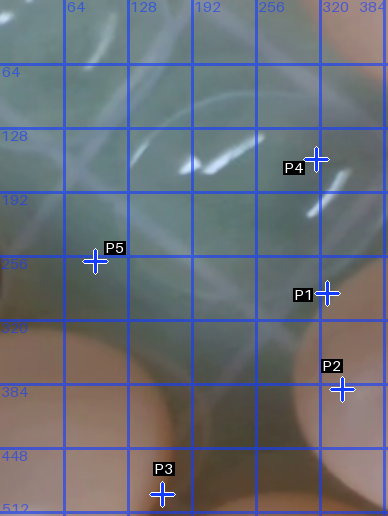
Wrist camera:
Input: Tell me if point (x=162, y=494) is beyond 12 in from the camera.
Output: Nope.
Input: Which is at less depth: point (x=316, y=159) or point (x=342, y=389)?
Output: Point (x=342, y=389).
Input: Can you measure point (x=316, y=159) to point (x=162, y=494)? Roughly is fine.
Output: 3 in.
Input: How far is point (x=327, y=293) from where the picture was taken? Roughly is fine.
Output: 7 in.
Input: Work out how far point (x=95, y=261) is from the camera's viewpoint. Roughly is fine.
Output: 7 in.
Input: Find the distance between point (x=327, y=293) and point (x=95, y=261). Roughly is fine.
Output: 2 in.
